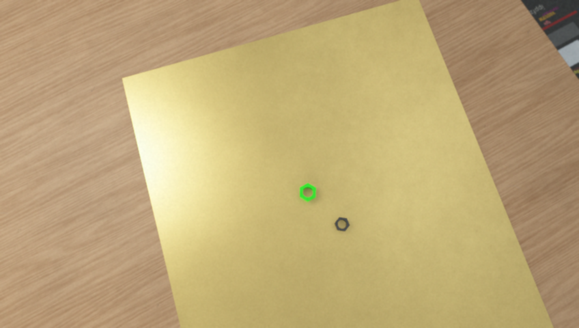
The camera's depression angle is 78 deg.
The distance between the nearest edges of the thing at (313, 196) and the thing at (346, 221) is 0.030 m.
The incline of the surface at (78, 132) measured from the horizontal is 0 deg.
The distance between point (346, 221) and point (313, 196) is 0.041 m.
